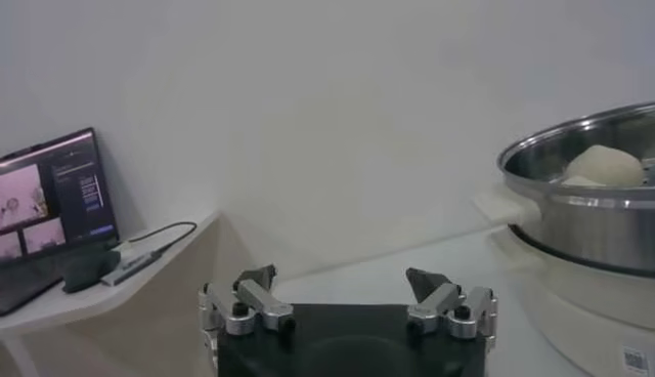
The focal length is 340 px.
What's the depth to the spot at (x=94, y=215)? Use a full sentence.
The spot at (x=94, y=215) lies at roughly 736 millimeters from the camera.
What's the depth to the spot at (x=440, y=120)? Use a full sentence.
The spot at (x=440, y=120) lies at roughly 654 millimeters from the camera.
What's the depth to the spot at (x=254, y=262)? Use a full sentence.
The spot at (x=254, y=262) lies at roughly 775 millimeters from the camera.
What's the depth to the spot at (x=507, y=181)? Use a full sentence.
The spot at (x=507, y=181) lies at roughly 362 millimeters from the camera.
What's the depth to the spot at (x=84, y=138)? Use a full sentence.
The spot at (x=84, y=138) lies at roughly 738 millimeters from the camera.
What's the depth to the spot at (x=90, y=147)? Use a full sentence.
The spot at (x=90, y=147) lies at roughly 738 millimeters from the camera.
